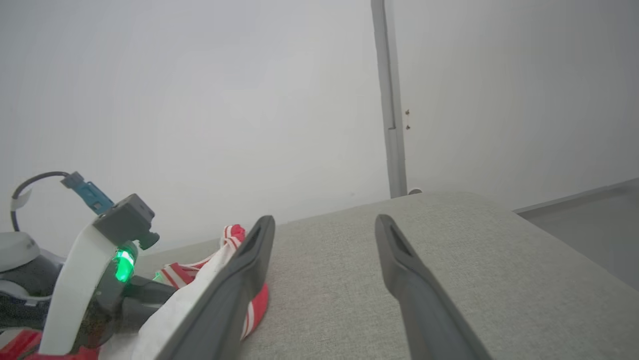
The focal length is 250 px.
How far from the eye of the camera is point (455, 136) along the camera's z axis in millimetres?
660

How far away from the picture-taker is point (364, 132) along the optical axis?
1.923ft

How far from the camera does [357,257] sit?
0.329m

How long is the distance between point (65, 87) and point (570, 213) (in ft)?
4.724

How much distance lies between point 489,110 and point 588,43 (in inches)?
12.54

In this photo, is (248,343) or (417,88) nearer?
(248,343)

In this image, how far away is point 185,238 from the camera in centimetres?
62.5

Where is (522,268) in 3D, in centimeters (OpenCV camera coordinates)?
(23.1, 10.0, 27.0)

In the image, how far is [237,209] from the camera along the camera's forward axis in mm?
615

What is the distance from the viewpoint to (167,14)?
45.1cm

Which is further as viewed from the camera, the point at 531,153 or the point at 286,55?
the point at 531,153

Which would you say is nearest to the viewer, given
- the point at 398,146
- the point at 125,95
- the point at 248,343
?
the point at 248,343

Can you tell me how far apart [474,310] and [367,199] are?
1.392 ft

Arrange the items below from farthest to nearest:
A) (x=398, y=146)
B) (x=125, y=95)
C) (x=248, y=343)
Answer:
(x=398, y=146)
(x=125, y=95)
(x=248, y=343)

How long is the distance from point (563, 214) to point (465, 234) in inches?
31.10

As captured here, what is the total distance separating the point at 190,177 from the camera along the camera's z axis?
572mm

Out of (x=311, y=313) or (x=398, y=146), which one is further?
(x=398, y=146)

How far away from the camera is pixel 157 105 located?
1.661 ft

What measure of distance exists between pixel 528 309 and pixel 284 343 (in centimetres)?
23.4

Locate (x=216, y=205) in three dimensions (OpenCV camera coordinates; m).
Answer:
(-0.248, 0.064, 0.604)

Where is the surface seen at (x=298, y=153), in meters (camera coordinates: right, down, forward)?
(-0.046, -0.061, 0.584)

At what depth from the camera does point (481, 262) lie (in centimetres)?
28.6

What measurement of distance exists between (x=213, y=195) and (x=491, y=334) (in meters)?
0.565
